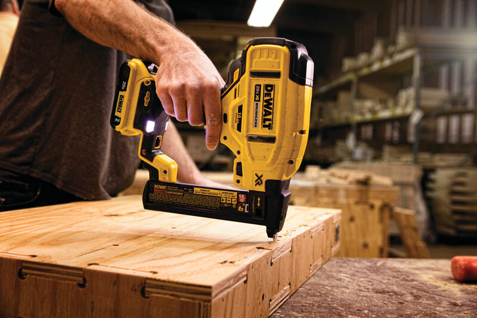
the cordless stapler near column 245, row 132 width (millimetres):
242
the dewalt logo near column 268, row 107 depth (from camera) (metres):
0.752
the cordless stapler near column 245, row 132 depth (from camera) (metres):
0.773
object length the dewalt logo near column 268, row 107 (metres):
0.059
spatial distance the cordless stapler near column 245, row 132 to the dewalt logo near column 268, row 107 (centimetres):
4.9
